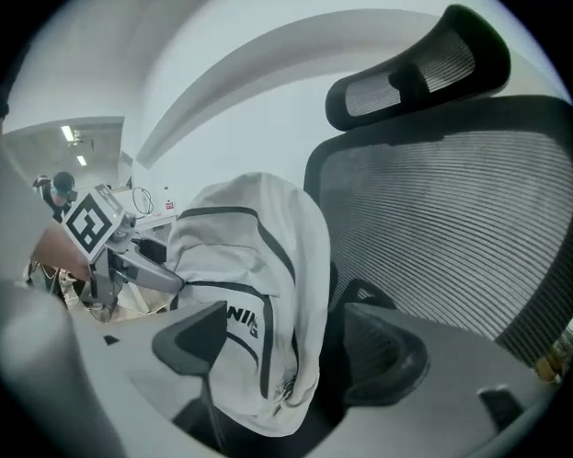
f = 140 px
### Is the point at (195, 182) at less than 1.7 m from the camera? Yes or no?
Yes

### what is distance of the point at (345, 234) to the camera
About 0.271 m

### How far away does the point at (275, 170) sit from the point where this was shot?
About 0.498 m

